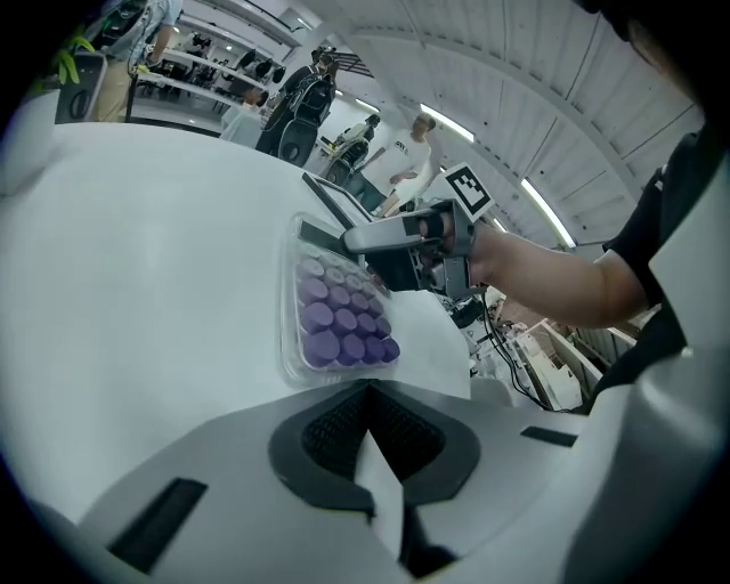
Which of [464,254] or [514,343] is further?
[514,343]

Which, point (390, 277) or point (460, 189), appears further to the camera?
point (390, 277)

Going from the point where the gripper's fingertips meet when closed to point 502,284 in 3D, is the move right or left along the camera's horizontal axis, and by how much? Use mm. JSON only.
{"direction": "right", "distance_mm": 186}

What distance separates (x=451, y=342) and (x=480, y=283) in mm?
203

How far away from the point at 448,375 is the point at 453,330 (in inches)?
6.34

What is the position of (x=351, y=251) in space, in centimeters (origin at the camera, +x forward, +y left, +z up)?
(15.7, 1.3, 4.0)

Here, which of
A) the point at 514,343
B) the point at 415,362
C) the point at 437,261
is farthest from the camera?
the point at 514,343

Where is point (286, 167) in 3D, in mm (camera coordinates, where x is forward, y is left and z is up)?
(287, 161, 261)

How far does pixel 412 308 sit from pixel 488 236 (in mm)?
176

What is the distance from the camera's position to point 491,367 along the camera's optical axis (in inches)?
68.22

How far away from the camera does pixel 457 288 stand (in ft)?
0.600

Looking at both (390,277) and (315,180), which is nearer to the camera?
(390,277)

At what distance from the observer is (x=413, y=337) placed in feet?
0.853

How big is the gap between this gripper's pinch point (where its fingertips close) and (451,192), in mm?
182

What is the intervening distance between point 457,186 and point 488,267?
4.14 inches

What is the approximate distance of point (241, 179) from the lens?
0.572 feet

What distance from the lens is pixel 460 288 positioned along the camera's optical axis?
0.601 ft

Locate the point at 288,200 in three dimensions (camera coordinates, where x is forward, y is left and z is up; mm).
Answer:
(223, 115, 139)

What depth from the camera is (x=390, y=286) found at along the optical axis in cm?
21.6

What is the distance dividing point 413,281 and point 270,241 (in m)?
0.168

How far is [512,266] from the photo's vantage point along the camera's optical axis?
18.4 centimetres

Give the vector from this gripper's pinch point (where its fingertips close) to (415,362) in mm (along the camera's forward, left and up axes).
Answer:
(118, -63, -43)

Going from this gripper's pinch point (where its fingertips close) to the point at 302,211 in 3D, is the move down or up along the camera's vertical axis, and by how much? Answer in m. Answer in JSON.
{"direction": "up", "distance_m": 0.176}

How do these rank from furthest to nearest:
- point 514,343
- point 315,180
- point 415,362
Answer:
point 514,343 → point 315,180 → point 415,362

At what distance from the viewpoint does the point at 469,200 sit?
153 millimetres

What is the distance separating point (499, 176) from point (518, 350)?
11.036 feet

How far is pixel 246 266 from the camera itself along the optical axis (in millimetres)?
126
